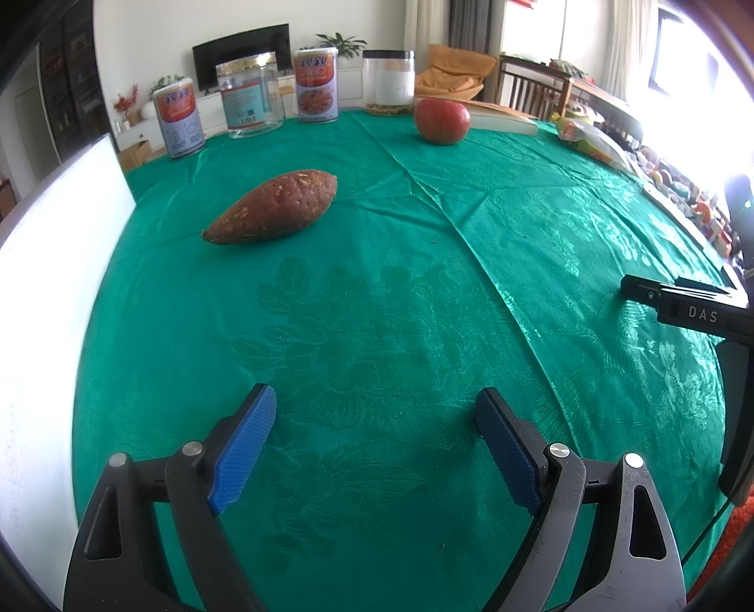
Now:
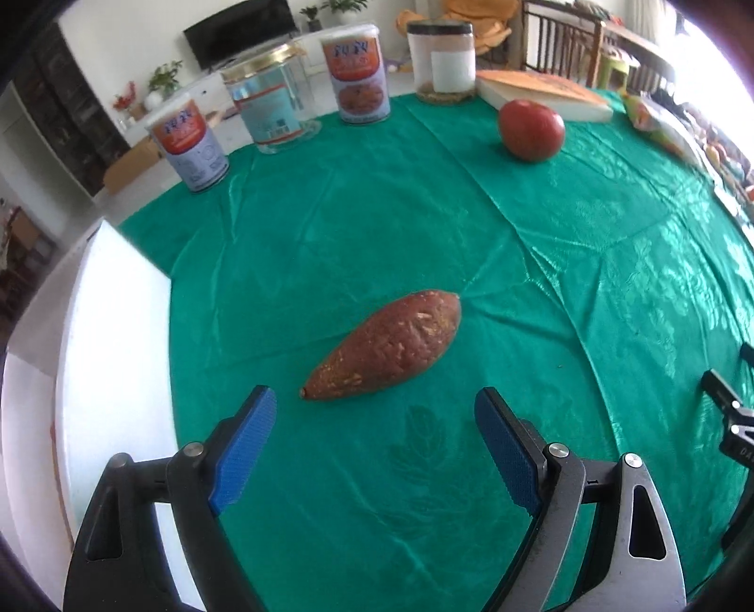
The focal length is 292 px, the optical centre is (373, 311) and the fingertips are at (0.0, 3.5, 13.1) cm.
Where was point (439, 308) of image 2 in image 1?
[316, 174]
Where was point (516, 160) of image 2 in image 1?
[427, 143]
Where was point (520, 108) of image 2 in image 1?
[431, 103]
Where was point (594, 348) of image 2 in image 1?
[472, 236]
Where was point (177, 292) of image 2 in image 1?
[138, 212]
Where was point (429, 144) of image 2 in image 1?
[359, 132]
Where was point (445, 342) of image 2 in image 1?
[318, 197]
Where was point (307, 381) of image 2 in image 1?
[210, 223]
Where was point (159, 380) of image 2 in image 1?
[98, 263]
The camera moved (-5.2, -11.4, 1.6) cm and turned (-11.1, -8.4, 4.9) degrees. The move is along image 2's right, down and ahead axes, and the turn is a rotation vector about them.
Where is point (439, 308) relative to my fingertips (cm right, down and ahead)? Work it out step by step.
In image 1: (316, 174)
Lens distortion: too large to triangulate
Depth ≈ 13.6 cm
Right of the camera = (x - centre x) × depth / focal length = (439 - 373) × 13.6 / 292 = 3.1 cm
Down from the camera = (y - centre y) × depth / focal length = (308 - 311) × 13.6 / 292 = -0.1 cm
Offset = (right, down, depth) - fingertips = (3.1, -0.1, 13.6) - (0.0, 3.5, 13.1) = (3.1, -3.6, 0.5) cm
Would the fingertips close on that exact spot? no
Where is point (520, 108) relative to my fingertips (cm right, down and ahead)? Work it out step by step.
In image 1: (431, 103)
Lens distortion: too large to triangulate
Depth ≈ 18.5 cm
Right of the camera ≈ 12.9 cm
Down from the camera ≈ -17.9 cm
Offset = (right, down, depth) - fingertips = (12.9, -17.9, 18.5) - (0.0, 3.5, 13.1) = (12.9, -21.4, 5.4) cm
Would the fingertips close on that exact spot? no
